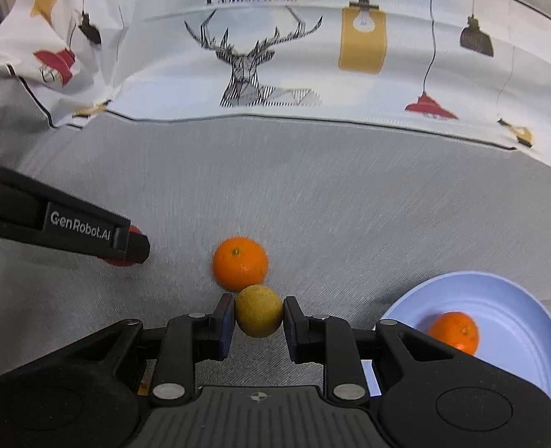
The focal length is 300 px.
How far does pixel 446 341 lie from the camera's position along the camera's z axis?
159mm

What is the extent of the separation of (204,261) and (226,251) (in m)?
0.031

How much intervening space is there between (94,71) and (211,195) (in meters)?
0.342

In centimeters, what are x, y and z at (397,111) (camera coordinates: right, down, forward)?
(15.6, -14.2, 34.8)

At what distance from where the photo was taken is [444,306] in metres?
0.188

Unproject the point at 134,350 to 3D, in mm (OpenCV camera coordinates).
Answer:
(-41, 37, 77)

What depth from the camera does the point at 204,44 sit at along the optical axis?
38.4cm

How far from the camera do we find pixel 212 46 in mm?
382

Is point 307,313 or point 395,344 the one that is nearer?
point 395,344

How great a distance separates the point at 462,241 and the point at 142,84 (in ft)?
1.451

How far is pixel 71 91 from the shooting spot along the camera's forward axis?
339 millimetres

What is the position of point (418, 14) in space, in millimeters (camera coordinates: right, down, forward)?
(201, -288, 316)

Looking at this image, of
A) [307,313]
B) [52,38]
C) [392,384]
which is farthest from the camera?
[52,38]

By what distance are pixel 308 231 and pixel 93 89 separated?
16.35 inches

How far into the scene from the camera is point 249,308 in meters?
0.128

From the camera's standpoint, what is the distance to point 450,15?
0.996 ft

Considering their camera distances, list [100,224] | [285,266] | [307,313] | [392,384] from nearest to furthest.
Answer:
[392,384] → [100,224] → [307,313] → [285,266]

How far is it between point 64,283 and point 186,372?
0.693 feet

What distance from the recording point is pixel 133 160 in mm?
293

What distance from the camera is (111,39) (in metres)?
0.362

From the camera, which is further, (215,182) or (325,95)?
(325,95)

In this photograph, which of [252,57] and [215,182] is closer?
[215,182]

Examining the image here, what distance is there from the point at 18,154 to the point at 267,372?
0.380 metres
